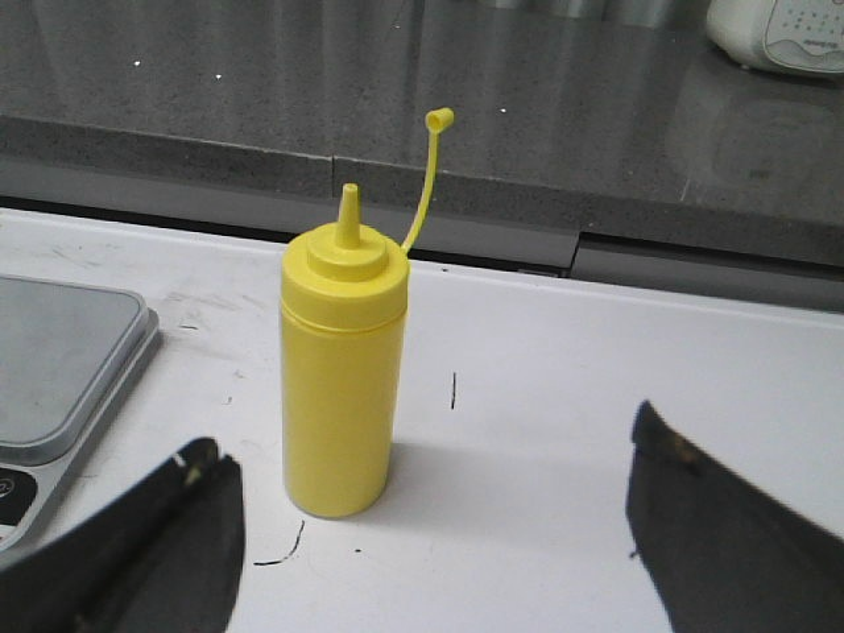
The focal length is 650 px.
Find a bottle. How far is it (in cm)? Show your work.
Position in the image: (344, 271)
Edges: (281, 293), (403, 316)
Apparent size = sqrt((403 - 281)**2 + (316 - 293)**2) = 124 px
Real size ~ 5.8 cm
Distance from the camera = focal length * real size / apparent size = 650 * 5.8 / 124 = 30.4 cm
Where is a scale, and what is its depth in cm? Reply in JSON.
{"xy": [77, 343], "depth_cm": 42.5}
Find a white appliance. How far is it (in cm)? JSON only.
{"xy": [781, 36], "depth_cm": 81.9}
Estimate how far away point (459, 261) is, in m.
0.612
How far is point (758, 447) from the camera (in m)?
0.462
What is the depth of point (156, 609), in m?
0.085
